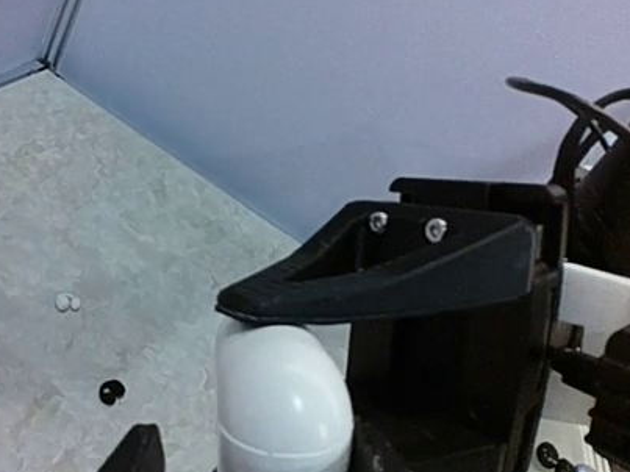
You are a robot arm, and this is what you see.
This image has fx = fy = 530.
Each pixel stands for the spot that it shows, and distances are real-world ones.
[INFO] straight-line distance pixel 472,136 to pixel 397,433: 70.0 cm
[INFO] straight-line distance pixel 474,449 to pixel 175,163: 75.6 cm
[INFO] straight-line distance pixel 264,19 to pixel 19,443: 66.0 cm
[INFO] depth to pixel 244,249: 77.3 cm
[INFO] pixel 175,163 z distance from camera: 82.5 cm
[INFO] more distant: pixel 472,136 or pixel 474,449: pixel 472,136
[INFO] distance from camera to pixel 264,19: 76.0 cm
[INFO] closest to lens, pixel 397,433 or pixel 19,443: pixel 397,433
